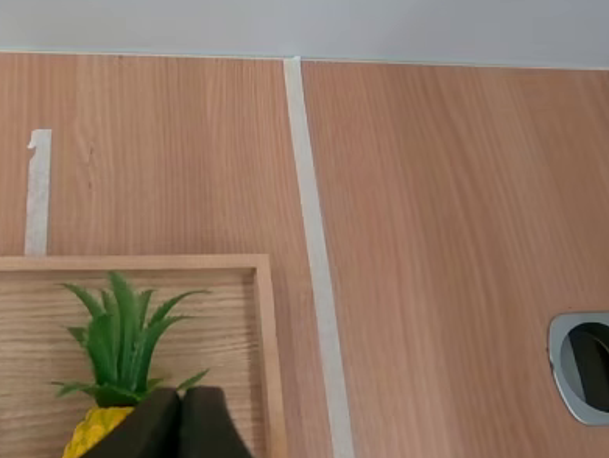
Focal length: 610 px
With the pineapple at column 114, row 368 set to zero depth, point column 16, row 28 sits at 4.1 inches.
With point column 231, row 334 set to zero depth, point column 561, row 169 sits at 4.2 inches.
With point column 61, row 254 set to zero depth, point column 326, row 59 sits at 3.8 inches.
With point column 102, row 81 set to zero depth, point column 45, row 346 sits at -3.2 inches.
